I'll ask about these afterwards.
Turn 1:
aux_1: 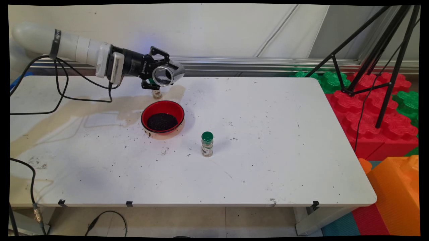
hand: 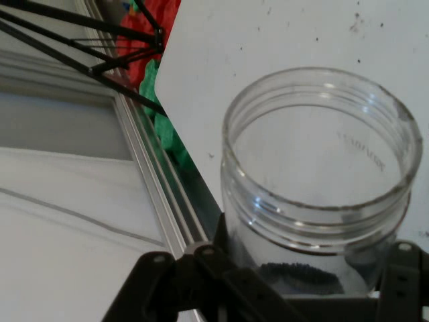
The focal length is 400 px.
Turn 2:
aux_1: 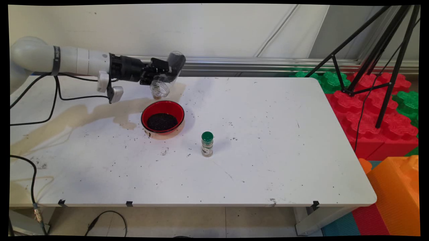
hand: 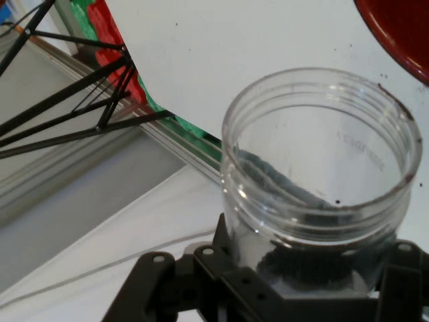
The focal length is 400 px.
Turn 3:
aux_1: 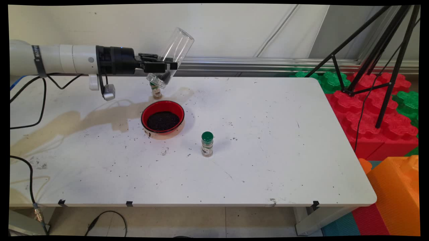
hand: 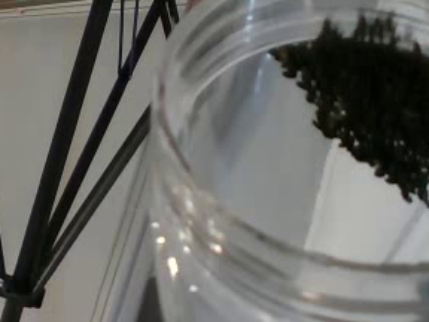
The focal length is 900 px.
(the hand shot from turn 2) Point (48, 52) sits 189 cm from the camera.
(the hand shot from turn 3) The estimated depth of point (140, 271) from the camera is 115 cm.
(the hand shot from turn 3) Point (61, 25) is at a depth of 189 cm.
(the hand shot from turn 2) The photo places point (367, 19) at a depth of 21 cm.
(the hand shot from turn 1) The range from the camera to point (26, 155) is 82 cm.
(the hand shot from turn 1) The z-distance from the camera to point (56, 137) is 92 cm.
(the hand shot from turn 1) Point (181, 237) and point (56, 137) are 41 cm apart.
